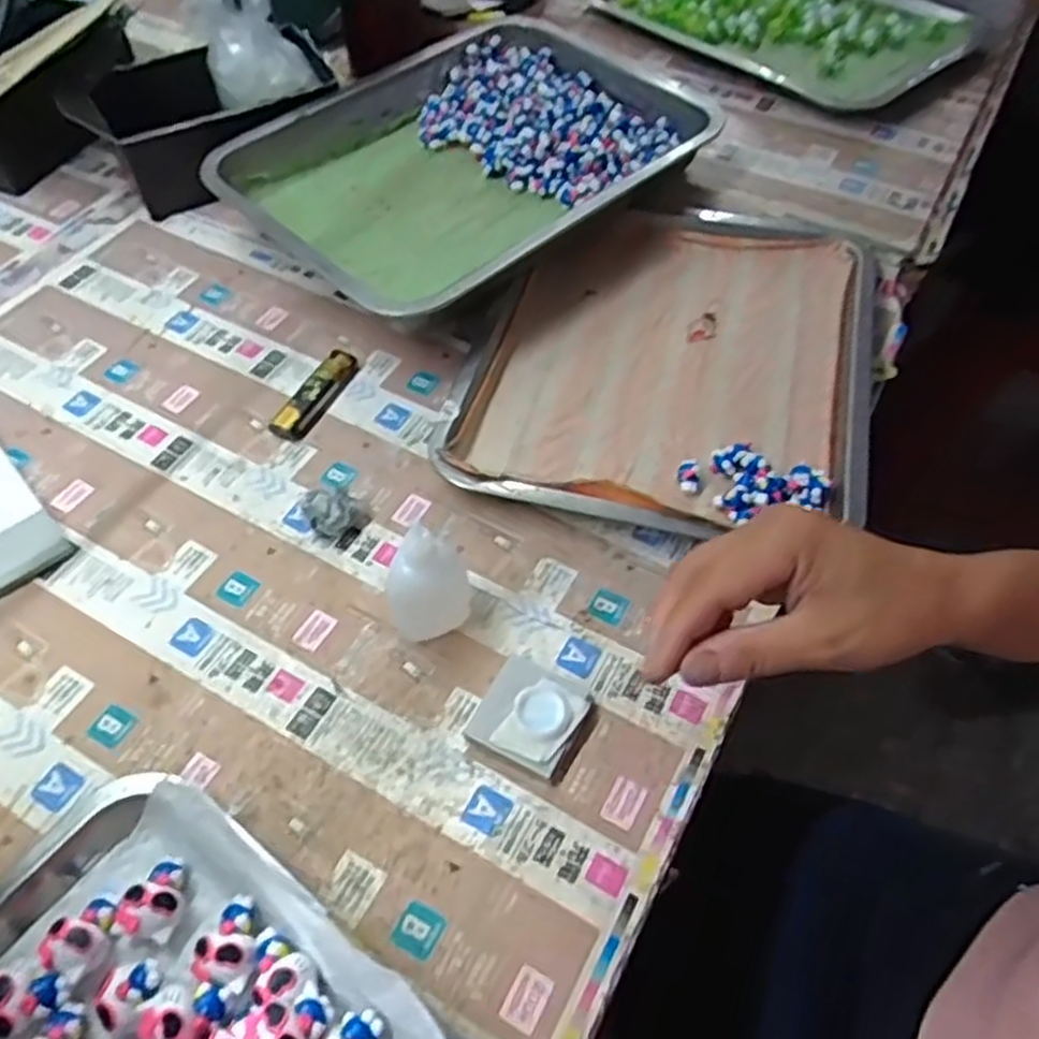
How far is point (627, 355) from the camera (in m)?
0.550
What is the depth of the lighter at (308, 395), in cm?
55.8
